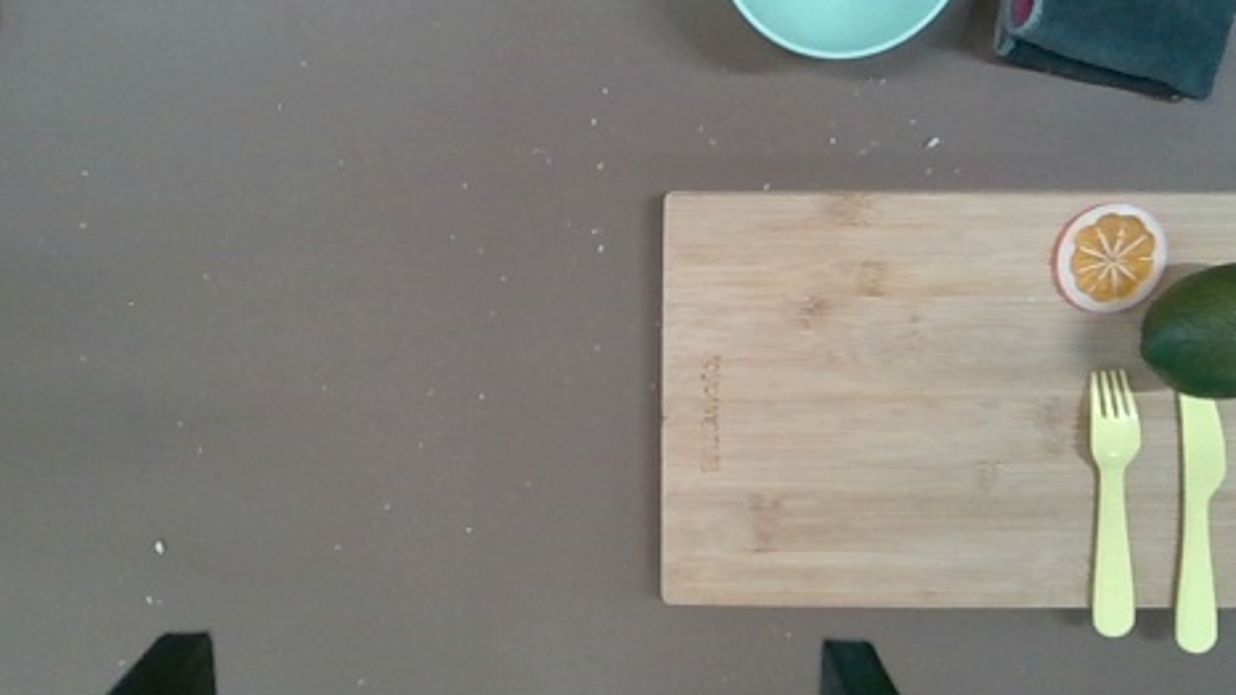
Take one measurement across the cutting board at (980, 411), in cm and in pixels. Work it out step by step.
Physical size ≈ 23.6 cm
Opposite edges: (980, 194), (980, 606)
Size in pixels = 606 - 194 = 412 px
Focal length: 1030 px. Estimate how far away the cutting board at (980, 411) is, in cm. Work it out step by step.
Distance = focal length × physical size / size in pixels = 1030 × 23.6 / 412 = 59.0 cm
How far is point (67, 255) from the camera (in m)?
0.576
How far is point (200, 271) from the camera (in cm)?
57.5
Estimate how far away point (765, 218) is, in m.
0.539
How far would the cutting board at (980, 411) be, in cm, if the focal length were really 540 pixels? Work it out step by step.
Distance = focal length × physical size / size in pixels = 540 × 23.6 / 412 = 30.9 cm
